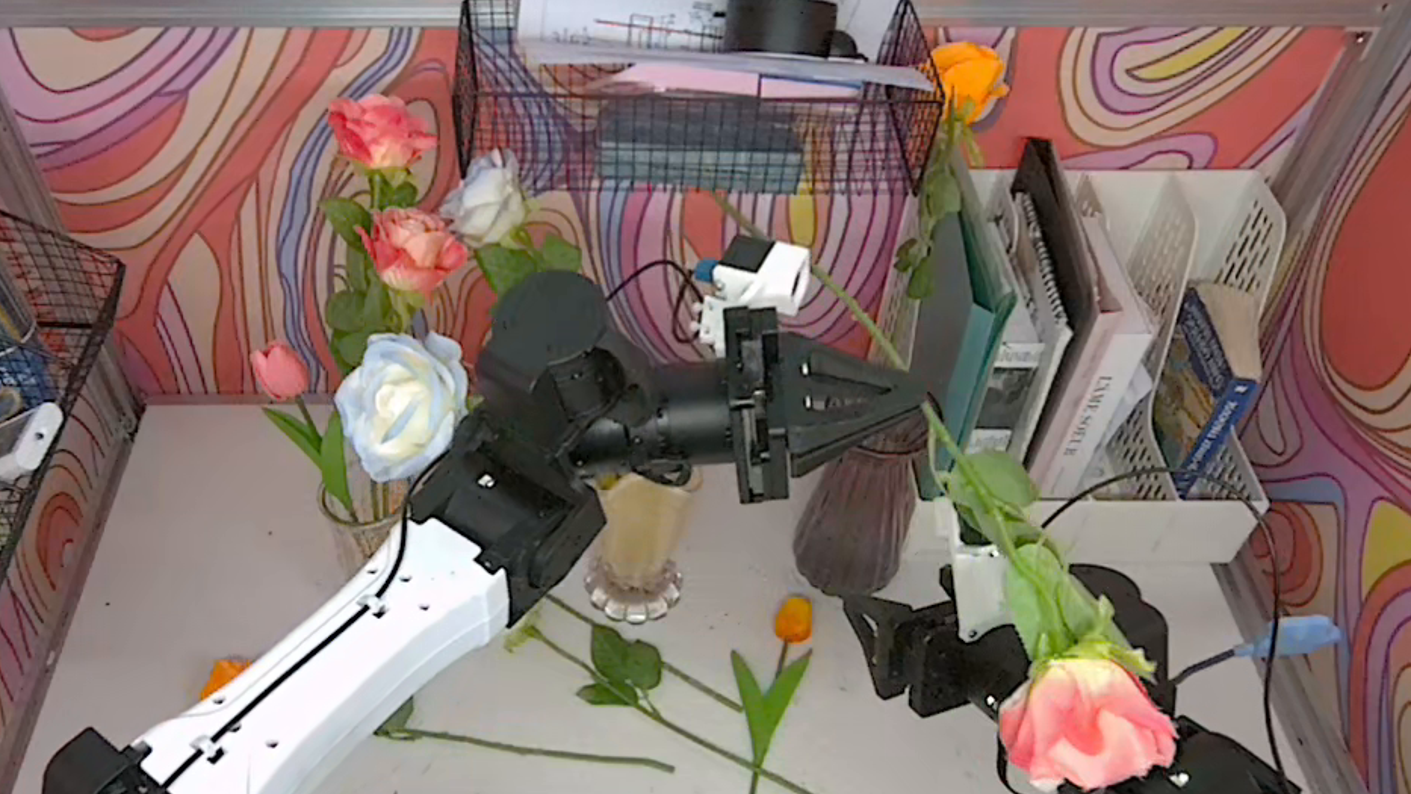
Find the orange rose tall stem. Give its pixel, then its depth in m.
(971, 82), 0.876 m
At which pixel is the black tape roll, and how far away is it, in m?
(799, 26), 0.837 m
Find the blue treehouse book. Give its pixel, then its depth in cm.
(1201, 404), 102.7 cm
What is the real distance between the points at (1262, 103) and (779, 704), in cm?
69.9
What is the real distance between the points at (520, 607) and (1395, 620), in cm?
80.7
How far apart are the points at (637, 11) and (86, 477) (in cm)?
76.1
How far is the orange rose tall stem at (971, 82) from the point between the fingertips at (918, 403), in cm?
42.2
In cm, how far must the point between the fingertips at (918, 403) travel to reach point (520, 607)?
23.5
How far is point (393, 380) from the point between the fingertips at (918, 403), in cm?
28.6
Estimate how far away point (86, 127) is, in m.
1.009
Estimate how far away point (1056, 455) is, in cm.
99.1
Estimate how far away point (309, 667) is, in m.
0.495
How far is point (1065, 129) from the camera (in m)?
1.032
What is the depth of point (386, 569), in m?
0.535
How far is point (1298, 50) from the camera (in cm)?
96.3
